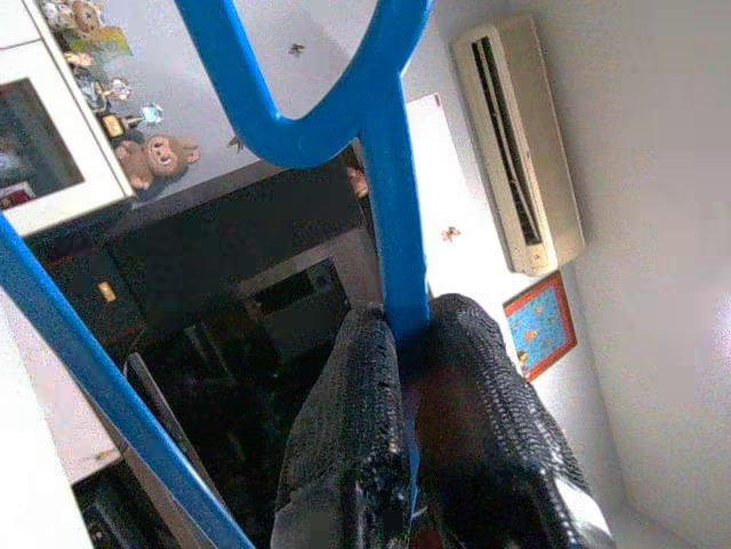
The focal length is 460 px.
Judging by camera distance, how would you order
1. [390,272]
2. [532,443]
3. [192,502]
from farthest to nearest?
[192,502] → [390,272] → [532,443]

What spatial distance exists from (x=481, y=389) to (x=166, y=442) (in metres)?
0.083

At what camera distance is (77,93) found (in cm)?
109.7

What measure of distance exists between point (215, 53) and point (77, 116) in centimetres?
127.5

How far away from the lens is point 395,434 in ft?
0.198

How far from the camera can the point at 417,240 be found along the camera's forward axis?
7.9cm

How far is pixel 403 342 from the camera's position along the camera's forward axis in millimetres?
86

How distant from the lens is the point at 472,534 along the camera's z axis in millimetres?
57

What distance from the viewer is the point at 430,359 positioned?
81 millimetres

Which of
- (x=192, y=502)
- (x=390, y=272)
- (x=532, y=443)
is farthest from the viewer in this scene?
(x=192, y=502)

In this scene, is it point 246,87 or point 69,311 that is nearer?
point 246,87

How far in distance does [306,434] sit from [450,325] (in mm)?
31

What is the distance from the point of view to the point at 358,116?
2.87 inches

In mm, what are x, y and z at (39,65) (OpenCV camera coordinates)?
(-752, -477, 1062)

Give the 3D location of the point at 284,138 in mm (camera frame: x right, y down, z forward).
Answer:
(-13, -21, 73)

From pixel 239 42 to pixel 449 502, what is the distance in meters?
0.072

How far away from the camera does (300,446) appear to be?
0.210 feet

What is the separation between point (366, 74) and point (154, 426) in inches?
3.61

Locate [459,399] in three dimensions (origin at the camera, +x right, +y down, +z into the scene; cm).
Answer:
(1.4, 1.9, 6.6)

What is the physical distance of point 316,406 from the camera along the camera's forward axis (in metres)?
0.067

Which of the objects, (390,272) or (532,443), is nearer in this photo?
(532,443)

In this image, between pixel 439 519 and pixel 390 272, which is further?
pixel 390 272
